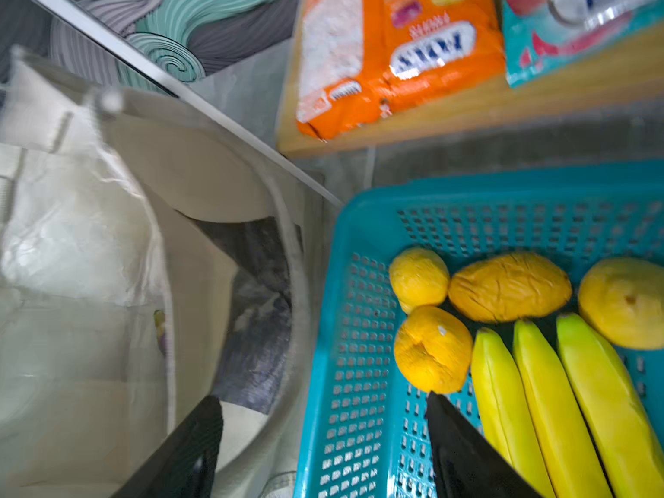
[INFO] line length pixel <650, 432> to pixel <386, 247> (inches): 8
[INFO] estimated depth of pixel <650, 432> (inches): 8
[INFO] depth at pixel <250, 404> (inches): 9
[INFO] depth reading for pixel <579, 338> (inches): 8
[INFO] pixel <434, 314> depth value (inches): 10
